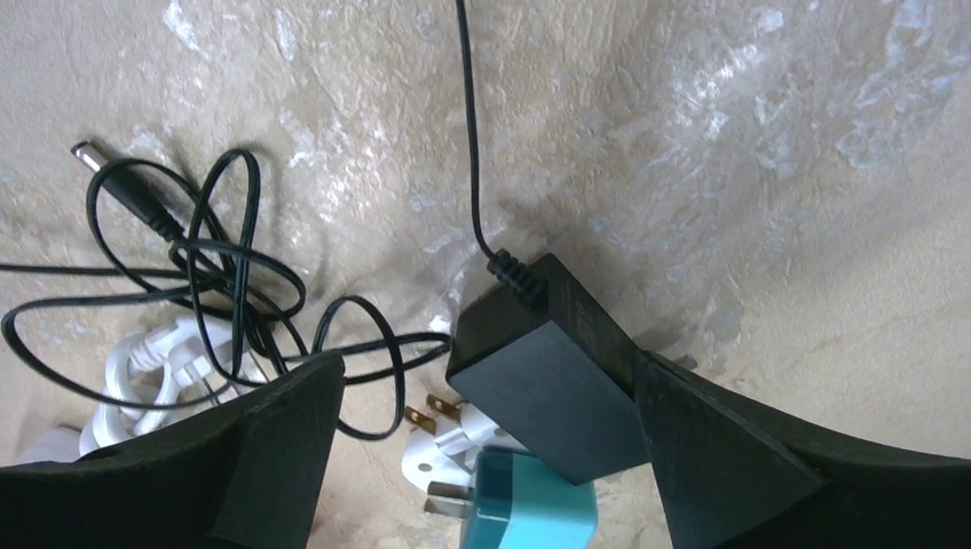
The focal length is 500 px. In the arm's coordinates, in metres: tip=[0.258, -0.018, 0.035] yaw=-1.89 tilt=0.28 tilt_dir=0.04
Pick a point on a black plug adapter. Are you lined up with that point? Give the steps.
Black plug adapter: at (541, 363)
Where the gripper would land: (487, 369)
Error right in the picture ≈ 0.016 m
Error up in the picture ≈ 0.005 m
Picture right, in the arm's axes = (cos(yaw), sin(yaw)) = (cos(-1.89), sin(-1.89)) = (-0.314, -0.949)
Picture up, in the arm's axes = (-sin(yaw), cos(yaw)) = (0.949, -0.314)
Move = error right × picture right + error up × picture up = 0.016 × (-0.314, -0.949) + 0.005 × (0.949, -0.314) = (0.000, -0.017) m
Goal = tip + move = (0.258, -0.018) + (0.000, -0.017) = (0.258, -0.035) m
Length of the move = √(0.000² + (-0.017)²) = 0.017 m
Lined up (within 0.02 m)? 0.017 < 0.02, so yes
